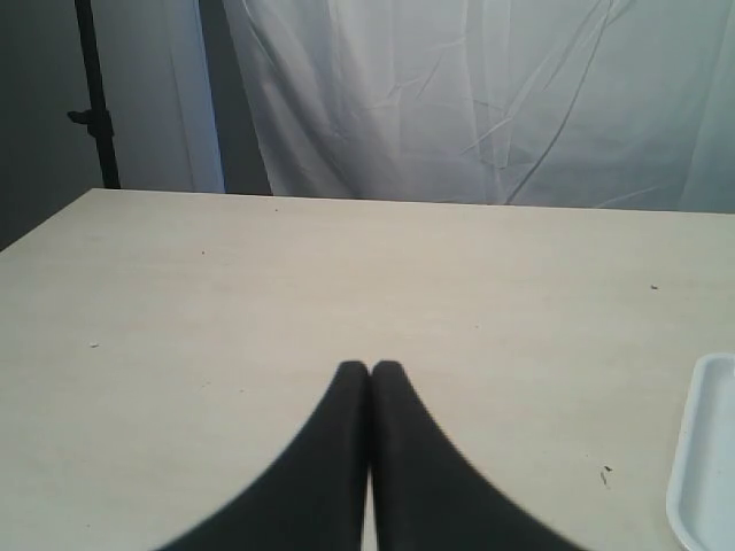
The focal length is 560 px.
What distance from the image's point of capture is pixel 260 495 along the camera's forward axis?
0.227 ft

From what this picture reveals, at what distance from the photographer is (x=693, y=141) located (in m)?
0.706

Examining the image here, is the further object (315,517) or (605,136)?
(605,136)

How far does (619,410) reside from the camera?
1.213ft

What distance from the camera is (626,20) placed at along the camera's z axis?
65.9 cm

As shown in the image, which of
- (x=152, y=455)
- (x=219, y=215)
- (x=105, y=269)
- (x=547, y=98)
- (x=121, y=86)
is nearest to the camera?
(x=152, y=455)

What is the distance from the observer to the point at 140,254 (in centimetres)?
56.9

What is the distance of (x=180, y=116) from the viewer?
2.797 feet

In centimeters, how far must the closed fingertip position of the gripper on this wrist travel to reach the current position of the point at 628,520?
25.0

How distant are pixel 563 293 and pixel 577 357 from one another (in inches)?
3.53

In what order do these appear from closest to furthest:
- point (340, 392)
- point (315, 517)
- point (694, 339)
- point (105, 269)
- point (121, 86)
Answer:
point (315, 517)
point (340, 392)
point (694, 339)
point (105, 269)
point (121, 86)

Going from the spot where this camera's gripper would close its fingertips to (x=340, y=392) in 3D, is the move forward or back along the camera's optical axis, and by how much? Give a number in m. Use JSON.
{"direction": "back", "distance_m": 0.020}

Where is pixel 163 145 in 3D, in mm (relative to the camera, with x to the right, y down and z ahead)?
(-311, -162, 877)

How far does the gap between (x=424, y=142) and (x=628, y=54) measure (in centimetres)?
26.3

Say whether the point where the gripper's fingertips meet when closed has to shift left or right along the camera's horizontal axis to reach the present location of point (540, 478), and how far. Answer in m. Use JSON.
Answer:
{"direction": "right", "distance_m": 0.097}

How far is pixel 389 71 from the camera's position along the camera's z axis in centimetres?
73.4

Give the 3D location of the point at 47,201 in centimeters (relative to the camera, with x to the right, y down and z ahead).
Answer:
(-52.4, -8.1, 94.3)

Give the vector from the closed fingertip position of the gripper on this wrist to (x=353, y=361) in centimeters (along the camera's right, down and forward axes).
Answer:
(-1.1, 5.0, 29.7)

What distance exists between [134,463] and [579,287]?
14.82 inches

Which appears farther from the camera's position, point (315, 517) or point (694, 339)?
point (694, 339)

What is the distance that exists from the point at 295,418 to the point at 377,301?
0.147m

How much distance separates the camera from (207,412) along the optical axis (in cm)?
37.2

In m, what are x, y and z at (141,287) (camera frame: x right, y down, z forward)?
(-0.201, 0.033, 0.511)

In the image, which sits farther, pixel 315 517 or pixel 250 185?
pixel 250 185

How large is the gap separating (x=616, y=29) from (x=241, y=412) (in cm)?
59.8

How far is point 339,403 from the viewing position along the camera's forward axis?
95mm

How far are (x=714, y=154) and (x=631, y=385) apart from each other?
0.455m
